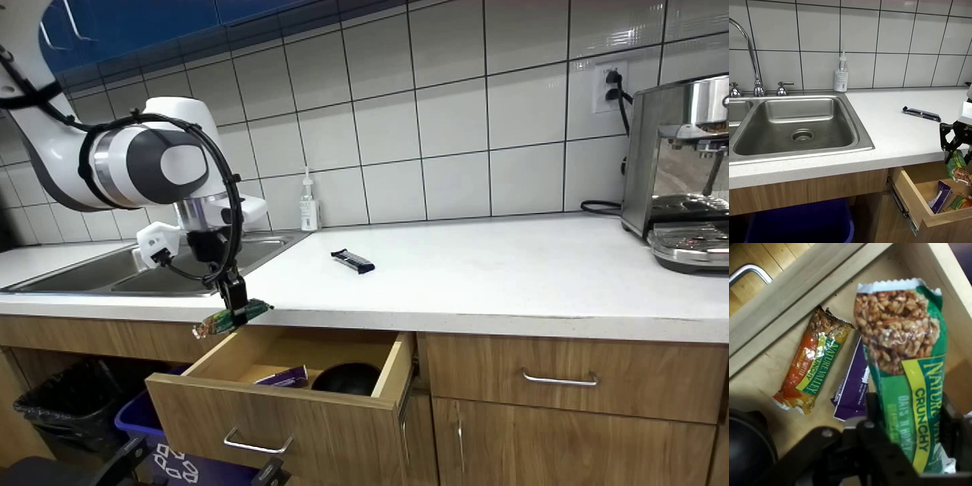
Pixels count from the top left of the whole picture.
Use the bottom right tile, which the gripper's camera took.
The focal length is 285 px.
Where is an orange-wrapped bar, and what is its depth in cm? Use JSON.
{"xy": [814, 364], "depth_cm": 30.3}
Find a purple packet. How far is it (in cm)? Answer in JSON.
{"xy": [855, 387], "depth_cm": 31.1}
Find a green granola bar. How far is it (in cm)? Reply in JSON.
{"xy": [907, 375], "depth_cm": 13.3}
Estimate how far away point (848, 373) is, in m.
0.308
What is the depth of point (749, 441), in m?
0.333
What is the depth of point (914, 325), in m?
0.125
